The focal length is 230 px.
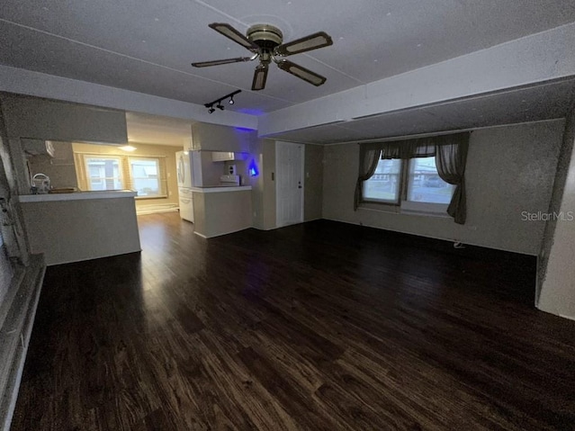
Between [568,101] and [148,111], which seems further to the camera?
[148,111]

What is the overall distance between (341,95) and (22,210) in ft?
15.8

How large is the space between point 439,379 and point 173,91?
4.52 metres

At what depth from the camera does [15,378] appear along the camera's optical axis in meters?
1.46

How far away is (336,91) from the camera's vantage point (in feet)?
11.3

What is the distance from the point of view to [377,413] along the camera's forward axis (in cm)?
135

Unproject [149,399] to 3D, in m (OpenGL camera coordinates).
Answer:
(-0.85, -1.14, -1.42)

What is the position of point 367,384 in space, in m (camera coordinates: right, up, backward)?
(0.54, -1.13, -1.53)

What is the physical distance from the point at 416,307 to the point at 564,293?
134 cm

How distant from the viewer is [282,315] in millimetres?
2276

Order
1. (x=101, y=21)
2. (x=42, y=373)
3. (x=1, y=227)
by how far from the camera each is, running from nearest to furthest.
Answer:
1. (x=42, y=373)
2. (x=101, y=21)
3. (x=1, y=227)

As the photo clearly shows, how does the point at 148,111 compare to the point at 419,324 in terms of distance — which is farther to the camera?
the point at 148,111

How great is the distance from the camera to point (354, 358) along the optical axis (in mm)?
1750

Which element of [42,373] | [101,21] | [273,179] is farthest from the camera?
[273,179]

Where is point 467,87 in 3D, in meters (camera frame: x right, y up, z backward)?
(1.88, 1.34, -2.39)

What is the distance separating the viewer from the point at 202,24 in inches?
75.6

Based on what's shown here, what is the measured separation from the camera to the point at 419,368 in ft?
5.45

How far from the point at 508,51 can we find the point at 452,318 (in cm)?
258

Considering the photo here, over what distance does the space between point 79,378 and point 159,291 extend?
1194 millimetres

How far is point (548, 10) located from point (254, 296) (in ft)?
11.4

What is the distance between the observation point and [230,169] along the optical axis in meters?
6.26

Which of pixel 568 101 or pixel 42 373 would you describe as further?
pixel 568 101

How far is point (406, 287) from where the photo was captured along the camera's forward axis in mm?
2823
